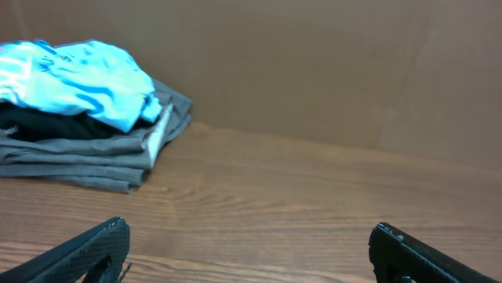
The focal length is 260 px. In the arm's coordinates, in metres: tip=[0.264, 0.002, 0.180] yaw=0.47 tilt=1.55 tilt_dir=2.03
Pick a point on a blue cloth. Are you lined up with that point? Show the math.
Blue cloth: at (68, 79)
Where the gripper would land if lowered vertically: below the image
Error right in the image: about -0.262 m
Error up in the image: about 0.304 m
Image right, in the arm's axes = (cos(yaw), sin(yaw)) = (cos(0.47), sin(0.47)) = (0.892, 0.453)
Image up, in the arm's axes = (-sin(yaw), cos(yaw)) = (-0.453, 0.892)
Move = error right * image right + error up * image up = -0.262 * (0.892, 0.453) + 0.304 * (-0.453, 0.892) = (-0.371, 0.152) m
Target = tip + move = (0.264, 0.002) + (-0.371, 0.152) = (-0.107, 0.154) m
Distance to move = sqrt((-0.371)^2 + 0.152^2) = 0.401 m
Lined up (within 0.02 m)? 0.401 >= 0.02, so no
